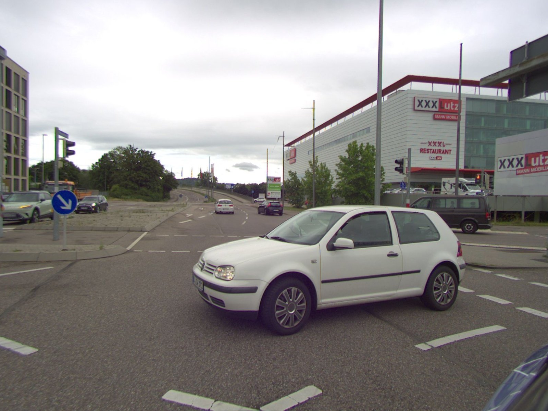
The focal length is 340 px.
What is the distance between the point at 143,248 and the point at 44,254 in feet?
8.42

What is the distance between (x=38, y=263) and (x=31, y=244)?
1.74m

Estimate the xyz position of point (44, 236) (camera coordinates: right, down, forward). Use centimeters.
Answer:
(-780, 100, 1103)

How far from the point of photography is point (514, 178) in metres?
25.7

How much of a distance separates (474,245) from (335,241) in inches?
411

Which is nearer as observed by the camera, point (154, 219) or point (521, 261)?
point (521, 261)

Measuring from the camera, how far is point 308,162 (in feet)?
166

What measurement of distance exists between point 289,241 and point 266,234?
1.08 metres

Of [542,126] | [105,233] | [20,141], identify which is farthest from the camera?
[20,141]

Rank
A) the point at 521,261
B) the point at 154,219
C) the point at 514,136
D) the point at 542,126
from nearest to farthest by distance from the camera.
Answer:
1. the point at 521,261
2. the point at 154,219
3. the point at 542,126
4. the point at 514,136

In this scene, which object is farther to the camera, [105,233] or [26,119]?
[26,119]

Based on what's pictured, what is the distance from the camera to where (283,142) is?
2036 inches

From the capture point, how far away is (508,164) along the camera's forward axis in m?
26.2

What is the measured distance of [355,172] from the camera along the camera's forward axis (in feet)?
122

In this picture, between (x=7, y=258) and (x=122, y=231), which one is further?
(x=122, y=231)

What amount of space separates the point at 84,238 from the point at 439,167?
80696mm

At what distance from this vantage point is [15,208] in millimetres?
15071

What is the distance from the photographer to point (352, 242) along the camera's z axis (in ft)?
15.9

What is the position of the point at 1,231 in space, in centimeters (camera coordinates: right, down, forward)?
(-1023, 93, 1213)

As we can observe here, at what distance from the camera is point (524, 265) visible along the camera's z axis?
29.3ft

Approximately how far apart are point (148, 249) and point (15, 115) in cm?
6417

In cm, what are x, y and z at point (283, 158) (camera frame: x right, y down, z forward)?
(143, -690, 5177)

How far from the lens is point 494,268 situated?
8.50 metres
